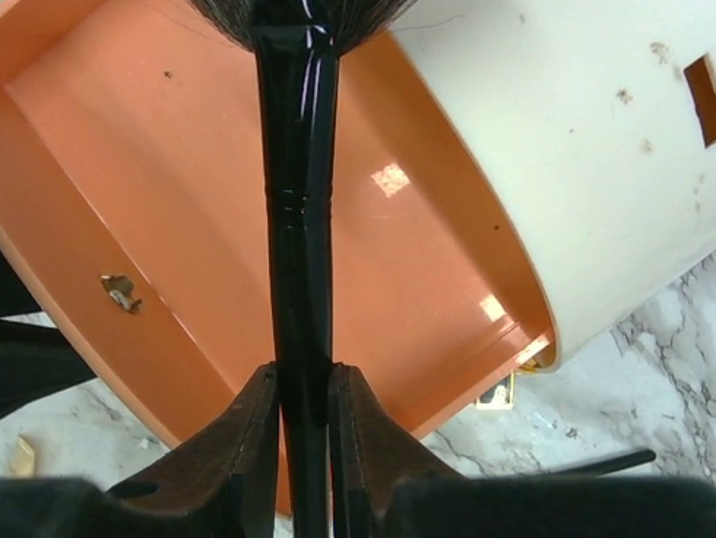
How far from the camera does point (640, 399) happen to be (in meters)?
0.384

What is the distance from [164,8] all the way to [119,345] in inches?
4.92

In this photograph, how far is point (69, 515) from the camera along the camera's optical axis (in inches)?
1.48

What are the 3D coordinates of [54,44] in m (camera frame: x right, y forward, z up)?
(-0.109, 0.204, 0.080)

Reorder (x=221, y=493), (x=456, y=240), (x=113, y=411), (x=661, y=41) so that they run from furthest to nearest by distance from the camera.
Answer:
(x=113, y=411) > (x=456, y=240) > (x=661, y=41) > (x=221, y=493)

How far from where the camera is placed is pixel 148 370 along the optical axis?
15.5cm

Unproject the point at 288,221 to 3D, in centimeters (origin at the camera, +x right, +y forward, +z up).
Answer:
(-1.4, 11.9, 1.0)

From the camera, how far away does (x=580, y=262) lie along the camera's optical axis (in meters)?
0.147

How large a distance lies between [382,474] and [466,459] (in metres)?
0.329

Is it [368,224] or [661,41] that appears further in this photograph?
[368,224]

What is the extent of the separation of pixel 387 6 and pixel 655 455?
0.379m

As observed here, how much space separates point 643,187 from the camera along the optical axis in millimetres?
145

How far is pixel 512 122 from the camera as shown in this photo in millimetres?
132

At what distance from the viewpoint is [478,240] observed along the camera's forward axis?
7.99 inches

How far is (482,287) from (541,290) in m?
0.056

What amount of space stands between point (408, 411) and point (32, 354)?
0.119m

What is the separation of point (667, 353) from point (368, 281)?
0.903ft

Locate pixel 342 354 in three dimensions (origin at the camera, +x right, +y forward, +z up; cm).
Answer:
(-0.6, 20.7, -3.1)

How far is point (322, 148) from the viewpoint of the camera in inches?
4.49

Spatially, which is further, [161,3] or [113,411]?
[113,411]

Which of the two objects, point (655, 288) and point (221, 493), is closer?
point (221, 493)

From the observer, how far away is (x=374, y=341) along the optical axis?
0.677ft

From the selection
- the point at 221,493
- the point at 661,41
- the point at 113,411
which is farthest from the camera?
the point at 113,411
